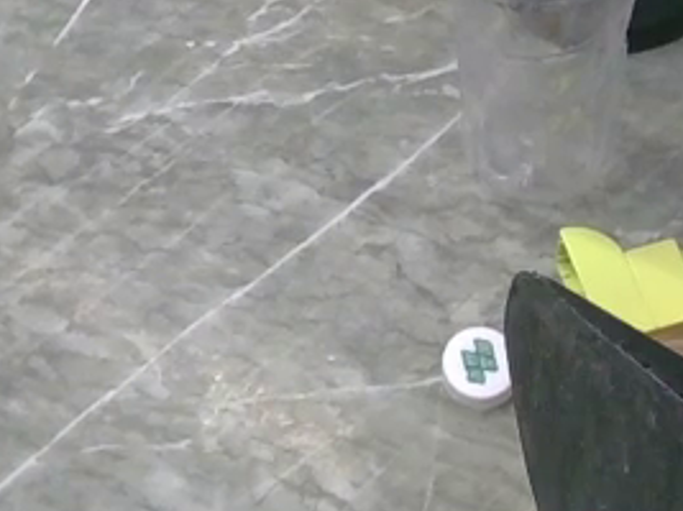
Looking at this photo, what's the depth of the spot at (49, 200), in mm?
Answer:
The spot at (49, 200) sits about 467 mm away.
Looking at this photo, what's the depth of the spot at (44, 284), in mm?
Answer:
The spot at (44, 284) sits about 450 mm away.
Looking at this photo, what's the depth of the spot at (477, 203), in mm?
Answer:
The spot at (477, 203) sits about 437 mm away.
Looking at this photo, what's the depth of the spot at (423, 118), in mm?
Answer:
The spot at (423, 118) sits about 458 mm away.
